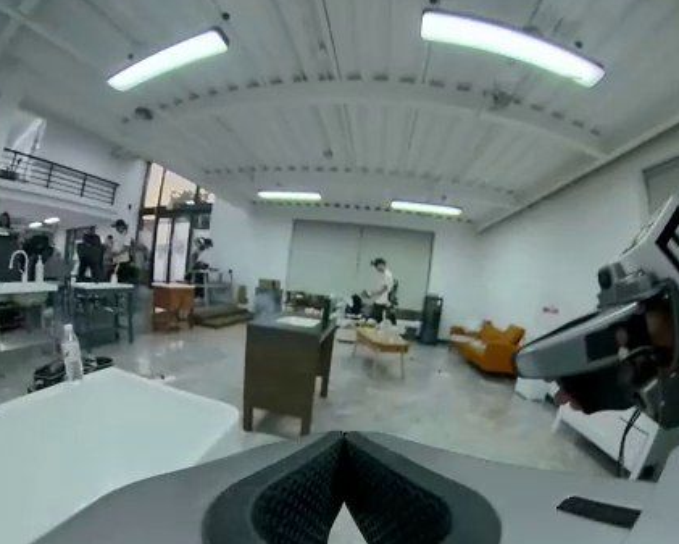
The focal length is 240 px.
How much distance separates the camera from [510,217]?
4.146 meters

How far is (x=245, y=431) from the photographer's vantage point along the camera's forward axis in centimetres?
137.6

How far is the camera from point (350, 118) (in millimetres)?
2676

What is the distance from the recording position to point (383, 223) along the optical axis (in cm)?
561.6

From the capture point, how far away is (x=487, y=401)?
2.266m

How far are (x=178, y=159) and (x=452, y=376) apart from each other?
17.962 ft

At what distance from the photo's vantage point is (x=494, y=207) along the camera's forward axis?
4.385m

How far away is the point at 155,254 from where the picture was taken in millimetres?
5485

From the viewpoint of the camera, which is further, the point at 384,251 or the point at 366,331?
the point at 384,251

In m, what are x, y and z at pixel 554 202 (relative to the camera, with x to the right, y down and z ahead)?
(3.037, -1.117, 2.868)

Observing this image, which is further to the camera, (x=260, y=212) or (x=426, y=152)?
(x=260, y=212)

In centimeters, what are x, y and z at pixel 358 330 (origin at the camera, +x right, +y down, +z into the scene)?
(27.6, 81.5, 336.4)

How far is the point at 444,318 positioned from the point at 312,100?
16.196 feet

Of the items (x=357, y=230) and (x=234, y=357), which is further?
(x=357, y=230)

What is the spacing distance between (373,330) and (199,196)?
5236 mm

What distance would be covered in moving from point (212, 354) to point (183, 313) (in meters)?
1.722

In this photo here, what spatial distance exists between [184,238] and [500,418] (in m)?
6.879

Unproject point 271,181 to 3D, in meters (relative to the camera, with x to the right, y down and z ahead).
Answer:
(-1.182, -1.622, 4.241)

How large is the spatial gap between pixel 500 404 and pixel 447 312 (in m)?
3.262

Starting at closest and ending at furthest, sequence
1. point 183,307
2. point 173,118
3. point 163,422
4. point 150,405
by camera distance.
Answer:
point 163,422
point 150,405
point 173,118
point 183,307

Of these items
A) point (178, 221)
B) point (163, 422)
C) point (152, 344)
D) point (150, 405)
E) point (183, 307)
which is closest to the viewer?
point (163, 422)

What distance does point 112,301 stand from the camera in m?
2.654

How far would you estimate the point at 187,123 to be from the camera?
9.029ft
